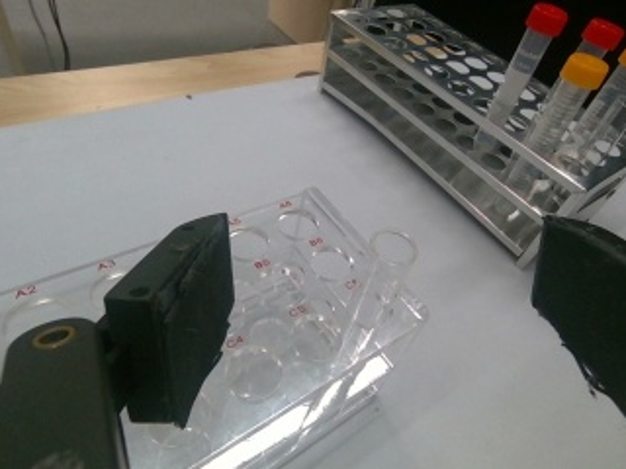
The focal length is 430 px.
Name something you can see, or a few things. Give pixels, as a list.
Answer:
- uncapped clear glass-like tube (378, 278)

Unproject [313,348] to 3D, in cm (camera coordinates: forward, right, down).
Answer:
(14.3, 0.1, 3.9)

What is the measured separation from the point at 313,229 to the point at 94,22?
222.7 cm

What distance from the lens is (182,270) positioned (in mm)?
72

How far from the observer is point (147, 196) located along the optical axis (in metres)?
0.274

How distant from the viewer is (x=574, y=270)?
3.30 inches

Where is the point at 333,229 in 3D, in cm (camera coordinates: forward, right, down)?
(18.0, 0.9, -0.2)

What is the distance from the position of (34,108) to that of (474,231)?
1.164 feet

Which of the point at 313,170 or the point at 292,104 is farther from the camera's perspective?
the point at 292,104

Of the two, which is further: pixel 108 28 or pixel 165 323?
pixel 108 28

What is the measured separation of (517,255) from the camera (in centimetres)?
28.0

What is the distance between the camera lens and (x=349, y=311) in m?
0.154

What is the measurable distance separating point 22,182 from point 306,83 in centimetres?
24.9

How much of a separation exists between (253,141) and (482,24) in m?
1.045

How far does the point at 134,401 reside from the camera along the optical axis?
0.068 meters

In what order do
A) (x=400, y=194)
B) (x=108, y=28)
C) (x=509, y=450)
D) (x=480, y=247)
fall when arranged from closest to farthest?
(x=509, y=450) < (x=480, y=247) < (x=400, y=194) < (x=108, y=28)

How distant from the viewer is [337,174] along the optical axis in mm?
321

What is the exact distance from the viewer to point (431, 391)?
8.36 inches
